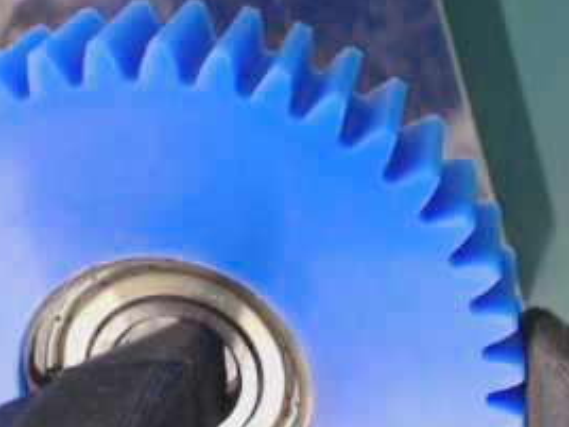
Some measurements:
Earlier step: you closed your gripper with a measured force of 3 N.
### How far away does the metal hub at pixel (262, 357) sit from the point where this was shot in inches? Reply in plain English.
Along the camera's viewing axis, the metal hub at pixel (262, 357) is 6.2 inches out.

### How do pixel (523, 188) and pixel (425, 277) compare, which is closer to the camera? Reply in plain English.
When pixel (523, 188) and pixel (425, 277) are compared by distance to the camera, the closer is pixel (425, 277).

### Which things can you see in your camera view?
I can see a blue gear with a silver metal bearing in it, dark gripper fingers, and a greyish surface beside a green one.

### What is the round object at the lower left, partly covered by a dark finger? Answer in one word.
Bearing

### Distance from camera to pixel (90, 413): does it exceed 3 inches?
Yes.

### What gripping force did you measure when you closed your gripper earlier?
The measured gripping force was 3 N.

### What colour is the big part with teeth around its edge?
Bright blue

